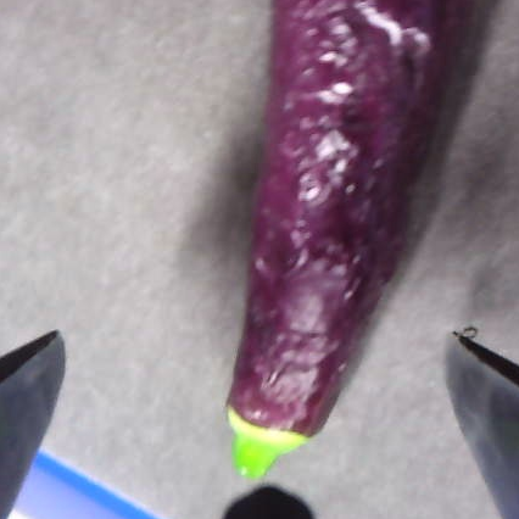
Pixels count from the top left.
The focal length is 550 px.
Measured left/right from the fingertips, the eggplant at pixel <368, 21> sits 0.02 meters to the right.
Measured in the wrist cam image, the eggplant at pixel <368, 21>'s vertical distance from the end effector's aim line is 0.07 meters up.
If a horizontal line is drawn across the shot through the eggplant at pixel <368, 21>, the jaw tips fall below it.
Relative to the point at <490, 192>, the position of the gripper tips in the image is lower.
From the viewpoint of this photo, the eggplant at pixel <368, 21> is 0.11 meters away.
